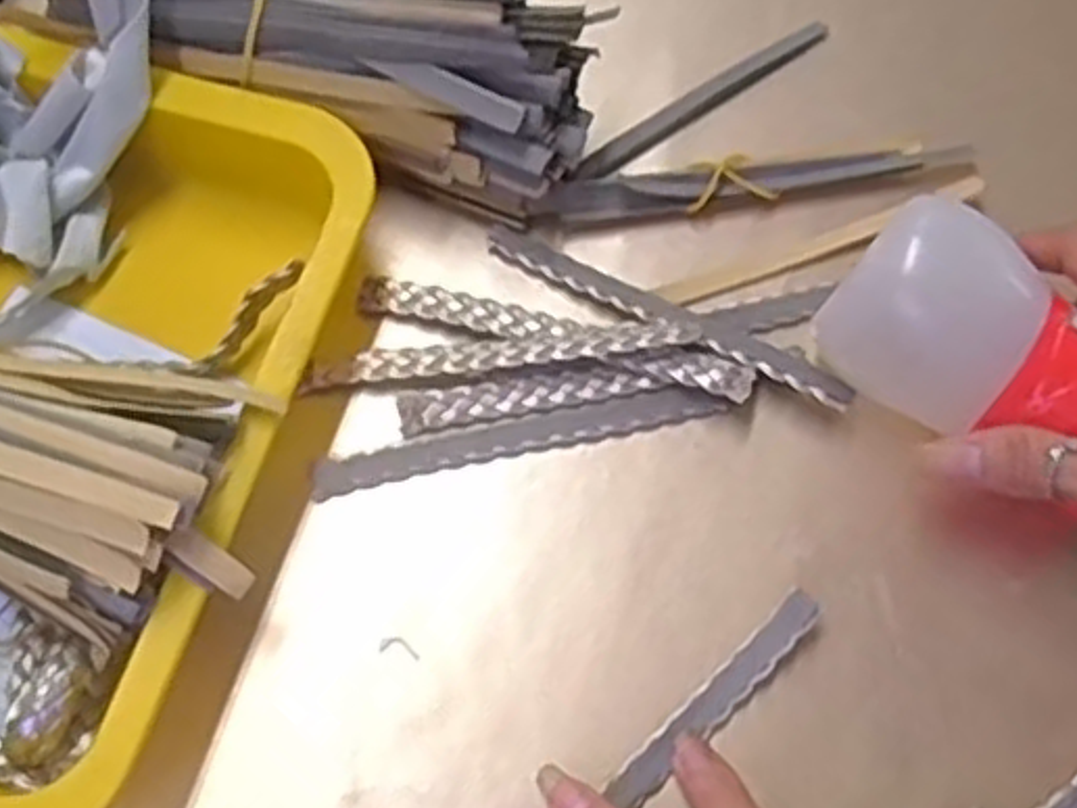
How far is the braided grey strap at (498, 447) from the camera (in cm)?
40.3
